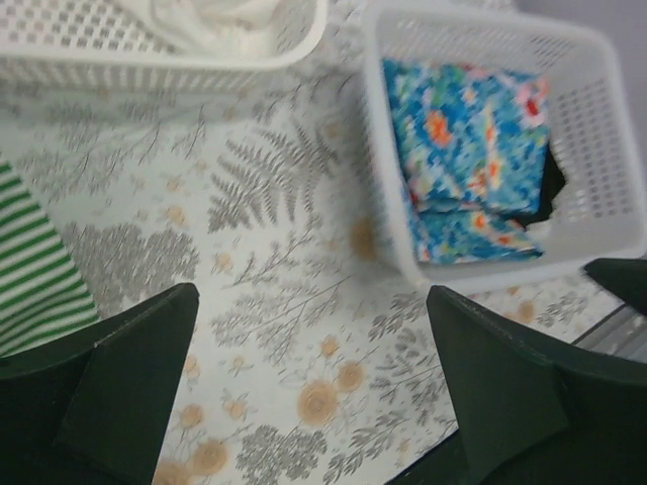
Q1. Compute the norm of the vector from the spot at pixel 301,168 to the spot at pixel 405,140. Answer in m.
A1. 0.106 m

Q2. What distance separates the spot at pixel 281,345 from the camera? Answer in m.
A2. 0.374 m

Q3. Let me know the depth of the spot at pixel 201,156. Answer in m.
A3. 0.366 m

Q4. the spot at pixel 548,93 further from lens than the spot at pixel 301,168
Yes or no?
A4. yes

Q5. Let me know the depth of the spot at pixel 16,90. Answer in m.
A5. 0.315 m

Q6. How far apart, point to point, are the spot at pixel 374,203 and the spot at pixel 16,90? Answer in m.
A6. 0.318 m

